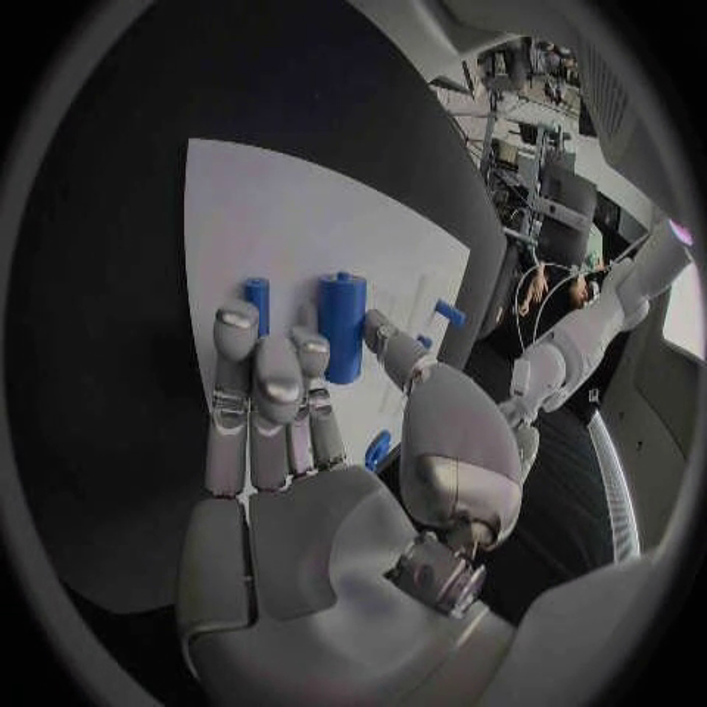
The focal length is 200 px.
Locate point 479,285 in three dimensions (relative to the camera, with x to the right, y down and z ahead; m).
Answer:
(0.337, -0.140, 0.436)

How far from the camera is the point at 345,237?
138 millimetres

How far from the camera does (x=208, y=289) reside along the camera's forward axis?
94 mm

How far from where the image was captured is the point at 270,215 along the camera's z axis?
0.326 feet

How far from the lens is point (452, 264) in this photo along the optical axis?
0.891 feet

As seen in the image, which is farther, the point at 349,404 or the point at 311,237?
the point at 349,404

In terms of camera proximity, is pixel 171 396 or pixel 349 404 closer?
pixel 171 396

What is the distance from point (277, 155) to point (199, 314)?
85 mm

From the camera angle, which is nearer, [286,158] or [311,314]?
[286,158]

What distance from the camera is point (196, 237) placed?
3.11 inches

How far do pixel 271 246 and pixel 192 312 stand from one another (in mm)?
57

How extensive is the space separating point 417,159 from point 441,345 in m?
0.307

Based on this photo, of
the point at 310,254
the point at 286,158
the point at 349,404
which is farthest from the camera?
the point at 349,404

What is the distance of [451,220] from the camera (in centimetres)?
22.7

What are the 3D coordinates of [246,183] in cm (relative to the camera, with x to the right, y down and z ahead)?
(-5.4, -7.2, 8.3)

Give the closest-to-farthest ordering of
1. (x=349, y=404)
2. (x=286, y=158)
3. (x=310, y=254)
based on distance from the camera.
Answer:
(x=286, y=158) → (x=310, y=254) → (x=349, y=404)

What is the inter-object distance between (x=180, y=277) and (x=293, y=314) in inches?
3.05

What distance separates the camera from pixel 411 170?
14.9cm

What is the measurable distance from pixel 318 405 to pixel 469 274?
1.259ft

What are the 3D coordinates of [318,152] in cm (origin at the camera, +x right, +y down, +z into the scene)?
(-1.8, -9.9, 9.8)

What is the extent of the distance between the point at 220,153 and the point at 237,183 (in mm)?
16

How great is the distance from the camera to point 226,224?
8.6 centimetres

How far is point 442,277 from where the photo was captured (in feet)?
0.860
